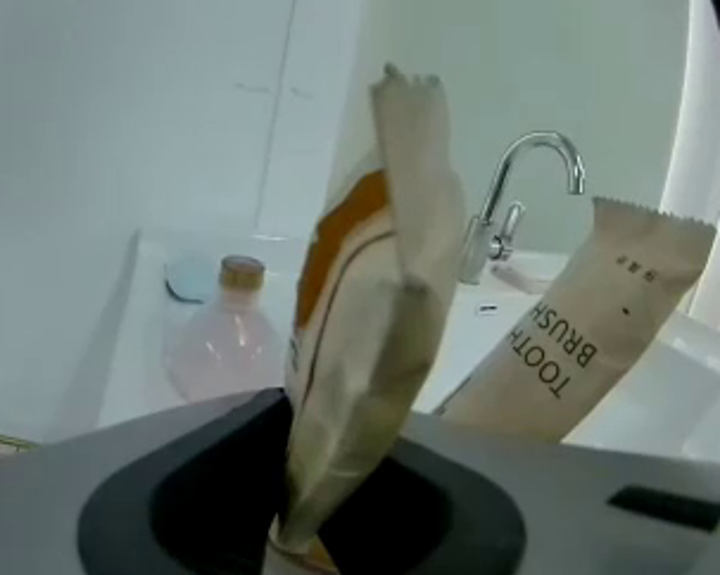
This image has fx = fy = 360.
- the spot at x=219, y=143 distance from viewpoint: 416 millimeters
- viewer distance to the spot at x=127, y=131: 361 millimeters
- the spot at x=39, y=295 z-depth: 396 millimeters
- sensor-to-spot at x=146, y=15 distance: 308 millimeters
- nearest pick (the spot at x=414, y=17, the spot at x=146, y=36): The spot at x=146, y=36
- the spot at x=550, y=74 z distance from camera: 834 millimeters
